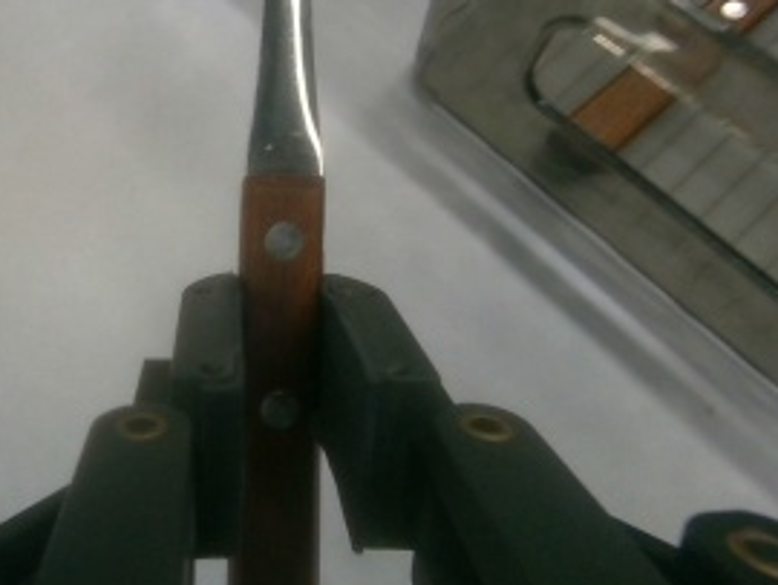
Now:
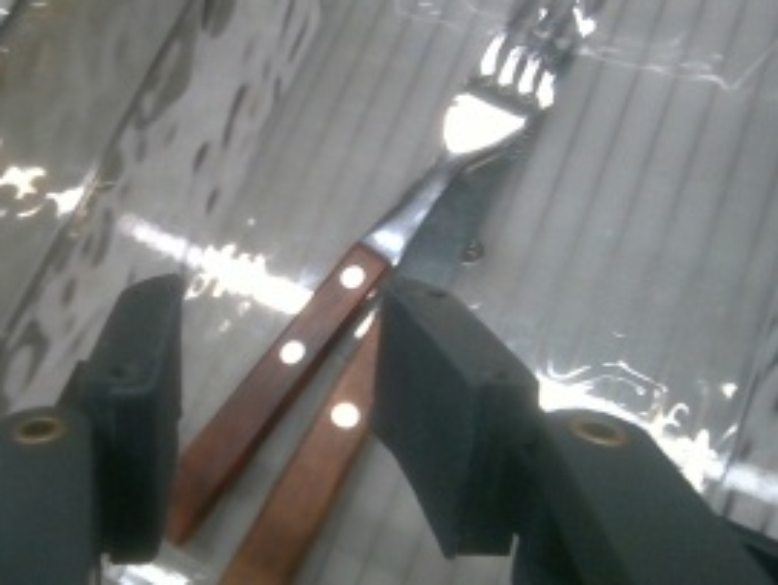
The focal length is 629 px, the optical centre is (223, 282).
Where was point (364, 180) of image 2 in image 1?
out of view
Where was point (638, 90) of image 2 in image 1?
out of view
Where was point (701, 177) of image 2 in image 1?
out of view
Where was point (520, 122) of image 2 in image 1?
out of view
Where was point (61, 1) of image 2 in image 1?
out of view
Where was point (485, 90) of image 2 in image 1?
out of view
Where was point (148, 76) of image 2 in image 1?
out of view
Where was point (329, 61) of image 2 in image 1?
out of view
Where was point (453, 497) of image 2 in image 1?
on the gripper
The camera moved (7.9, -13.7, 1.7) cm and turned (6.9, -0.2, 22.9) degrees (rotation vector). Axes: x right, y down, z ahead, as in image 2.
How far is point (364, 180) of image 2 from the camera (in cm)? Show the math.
Match in image 1: out of view, so can't triangulate
Depth ≈ 19.9 cm
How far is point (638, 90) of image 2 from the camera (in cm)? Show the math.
Match in image 1: out of view, so can't triangulate
Depth ≈ 18.9 cm
